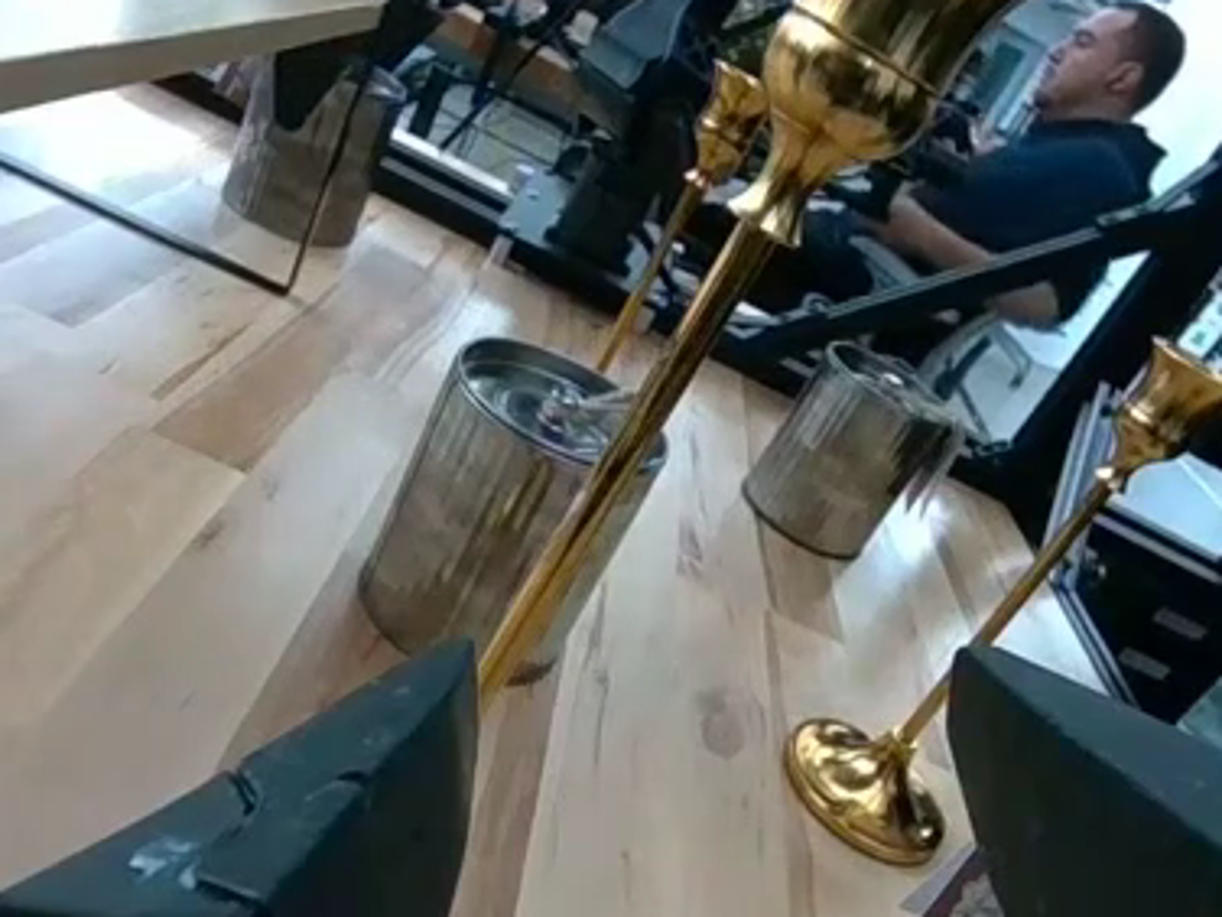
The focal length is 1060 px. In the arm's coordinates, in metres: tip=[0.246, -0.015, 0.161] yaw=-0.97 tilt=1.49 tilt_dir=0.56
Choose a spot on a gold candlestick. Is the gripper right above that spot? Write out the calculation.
Gold candlestick: pixel (859, 788)
Going straight down, the gripper lands: below the image
Error right in the image ≈ 0.156 m
Error up in the image ≈ 0.225 m
Image right, in the arm's axes = (cos(yaw), sin(yaw)) = (cos(-0.97), sin(-0.97)) = (0.565, -0.825)
Image up, in the arm's axes = (-sin(yaw), cos(yaw)) = (0.825, 0.565)
Move = error right · image right + error up · image up = 0.156 · (0.565, -0.825) + 0.225 · (0.825, 0.565) = (0.274, -0.002) m
New position = tip + move = (0.246, -0.015) + (0.274, -0.002) = (0.520, -0.017) m
Distance to move = √(0.274² + (-0.002)²) = 0.274 m
Lined up (within 0.02 m)? 0.274 ≥ 0.02, so no
